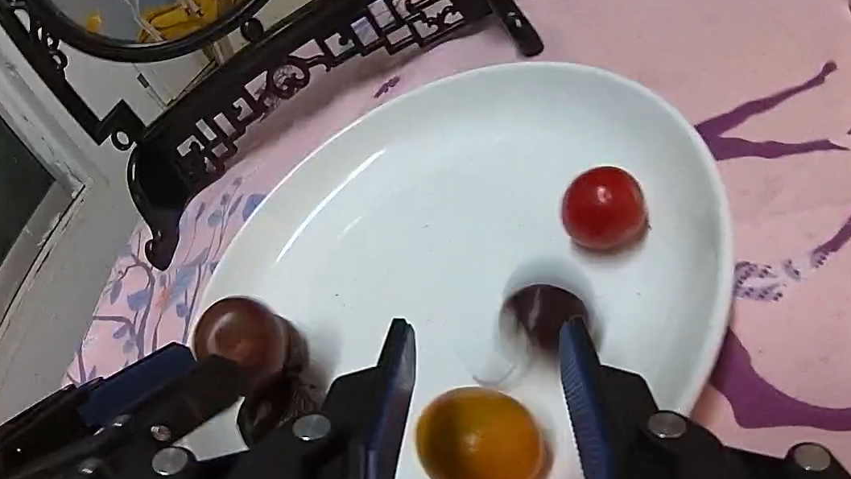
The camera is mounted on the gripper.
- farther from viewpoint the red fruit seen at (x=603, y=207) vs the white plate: white plate
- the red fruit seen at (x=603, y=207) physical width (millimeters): 31
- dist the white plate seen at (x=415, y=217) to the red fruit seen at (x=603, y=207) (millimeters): 112
